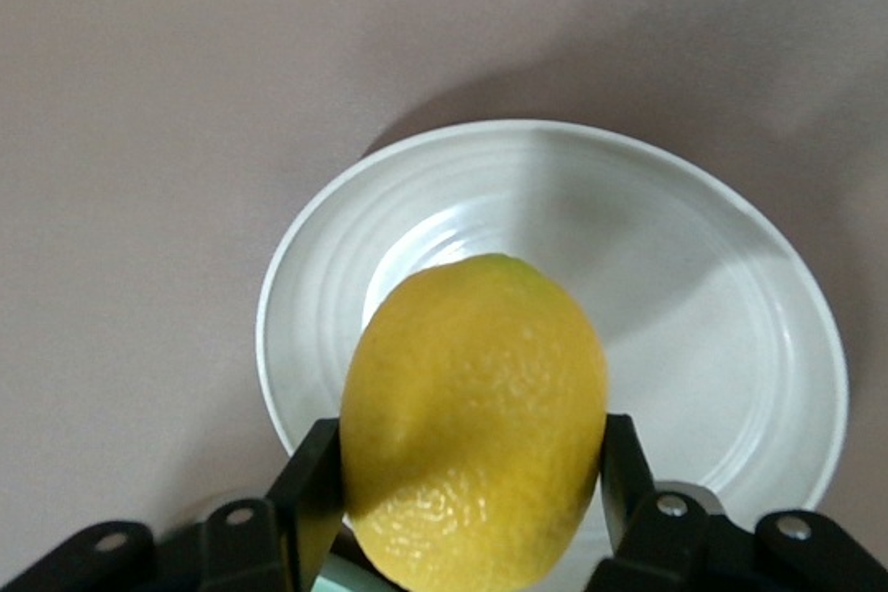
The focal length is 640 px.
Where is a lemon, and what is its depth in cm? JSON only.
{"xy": [472, 411], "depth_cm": 12.5}
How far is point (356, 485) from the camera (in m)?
0.131
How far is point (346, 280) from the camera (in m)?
0.230
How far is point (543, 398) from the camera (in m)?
0.129
